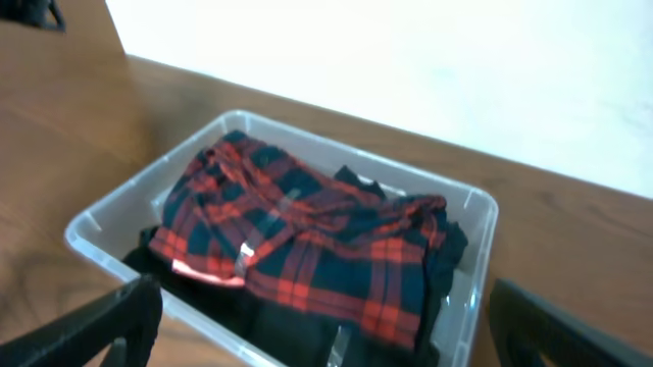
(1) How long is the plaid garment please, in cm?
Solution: 28.5
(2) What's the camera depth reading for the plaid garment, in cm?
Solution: 31.3
